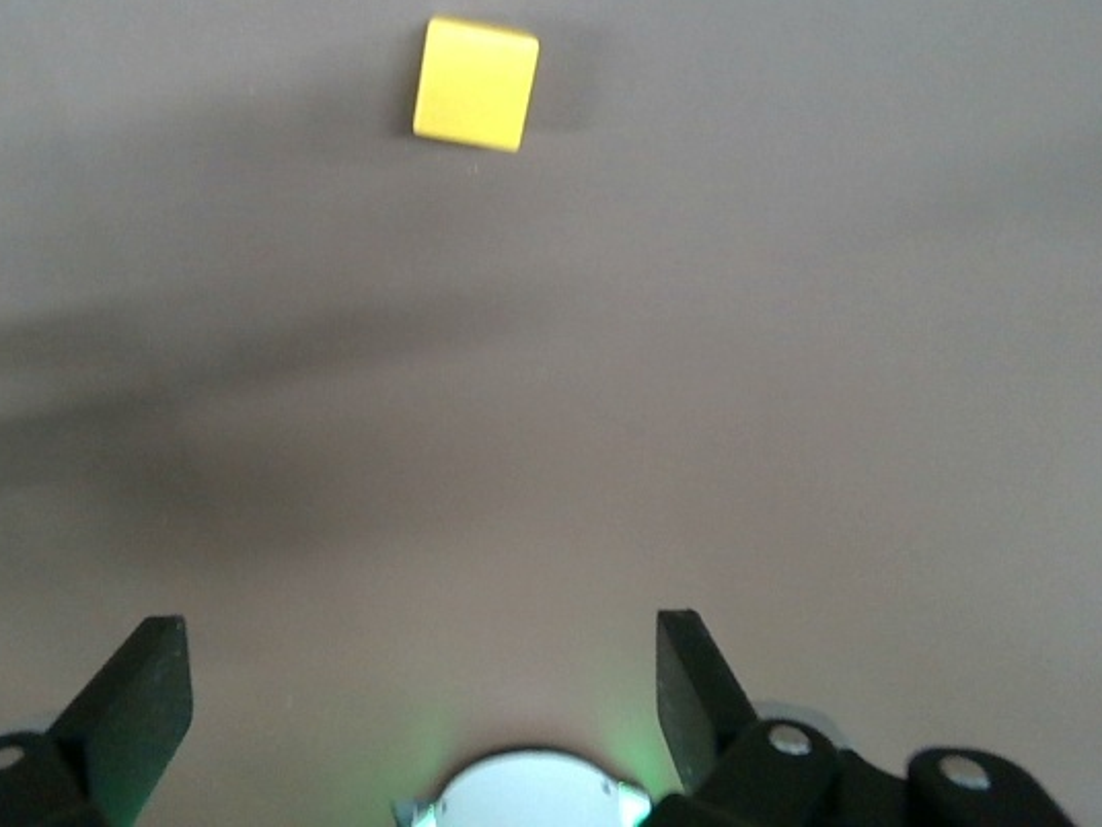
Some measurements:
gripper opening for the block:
0.053 m
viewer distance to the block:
0.367 m
